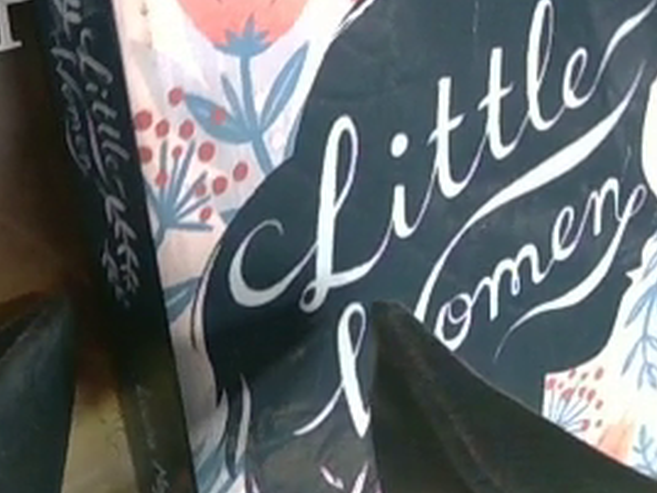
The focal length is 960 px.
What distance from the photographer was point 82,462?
16.4 cm

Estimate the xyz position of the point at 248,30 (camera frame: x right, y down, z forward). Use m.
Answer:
(-0.011, -0.029, 0.128)

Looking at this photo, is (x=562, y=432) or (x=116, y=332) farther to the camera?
(x=116, y=332)

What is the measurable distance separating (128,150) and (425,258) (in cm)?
6.3

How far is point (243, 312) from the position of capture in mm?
146

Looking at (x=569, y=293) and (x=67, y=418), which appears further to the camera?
(x=569, y=293)

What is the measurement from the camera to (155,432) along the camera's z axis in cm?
15.7

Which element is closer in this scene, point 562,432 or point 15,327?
point 562,432

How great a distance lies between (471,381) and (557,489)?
0.100 feet

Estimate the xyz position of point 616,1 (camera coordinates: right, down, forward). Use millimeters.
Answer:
(53, -45, 177)

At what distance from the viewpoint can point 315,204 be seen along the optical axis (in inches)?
5.81

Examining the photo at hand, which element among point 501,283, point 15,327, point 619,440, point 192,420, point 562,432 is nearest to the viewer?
point 562,432

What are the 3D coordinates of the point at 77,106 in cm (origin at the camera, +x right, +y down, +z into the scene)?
(-3.5, -1.9, 13.1)

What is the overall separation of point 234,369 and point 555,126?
0.249 ft

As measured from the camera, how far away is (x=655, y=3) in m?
0.185

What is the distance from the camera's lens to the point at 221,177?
0.134 meters

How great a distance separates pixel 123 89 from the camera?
0.121 meters

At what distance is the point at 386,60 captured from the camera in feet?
0.481

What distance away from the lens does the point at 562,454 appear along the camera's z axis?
0.088 meters

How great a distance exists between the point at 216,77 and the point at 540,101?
0.070 metres

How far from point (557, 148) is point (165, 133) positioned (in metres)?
0.085

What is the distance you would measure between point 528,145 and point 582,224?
0.090ft

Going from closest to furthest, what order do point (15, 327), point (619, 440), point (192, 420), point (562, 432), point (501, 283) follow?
point (562, 432) < point (15, 327) < point (192, 420) < point (501, 283) < point (619, 440)
